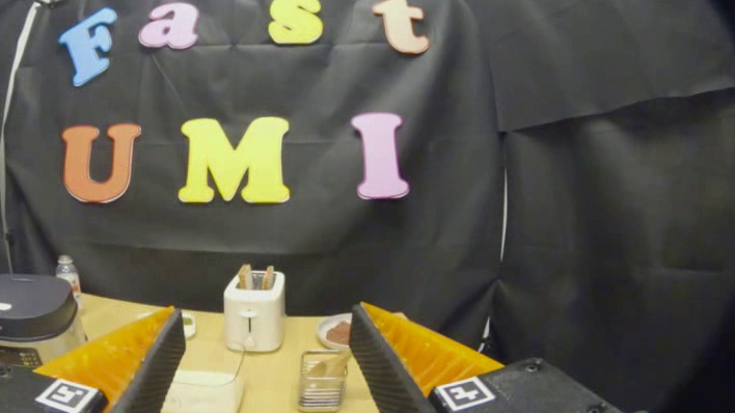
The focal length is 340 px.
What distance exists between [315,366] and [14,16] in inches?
71.76

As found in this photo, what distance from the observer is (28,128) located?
69.9 centimetres

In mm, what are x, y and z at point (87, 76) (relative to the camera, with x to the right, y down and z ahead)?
(-957, -533, 787)

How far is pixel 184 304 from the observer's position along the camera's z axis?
936 mm

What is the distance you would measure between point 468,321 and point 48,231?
158.0 cm

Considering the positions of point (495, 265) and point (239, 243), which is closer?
point (239, 243)

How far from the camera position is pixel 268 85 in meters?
1.011

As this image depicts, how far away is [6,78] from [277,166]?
3.970 ft

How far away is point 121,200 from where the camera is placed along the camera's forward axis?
2.864 ft

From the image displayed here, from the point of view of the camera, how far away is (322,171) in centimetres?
103.7

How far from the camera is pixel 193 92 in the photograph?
3.088 ft

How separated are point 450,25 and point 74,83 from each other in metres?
1.498

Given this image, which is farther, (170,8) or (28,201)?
(170,8)

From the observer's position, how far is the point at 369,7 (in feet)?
3.666

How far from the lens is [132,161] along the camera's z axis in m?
0.882

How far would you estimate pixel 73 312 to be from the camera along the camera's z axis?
382 millimetres

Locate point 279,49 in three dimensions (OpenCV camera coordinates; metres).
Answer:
(-0.274, -0.625, 1.022)

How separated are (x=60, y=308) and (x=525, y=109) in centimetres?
137.0

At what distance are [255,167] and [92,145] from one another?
59.0 cm

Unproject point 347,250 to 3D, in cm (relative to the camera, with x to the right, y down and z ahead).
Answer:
(-5.9, 15.7, 104.7)

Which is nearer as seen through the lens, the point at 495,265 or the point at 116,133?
the point at 116,133
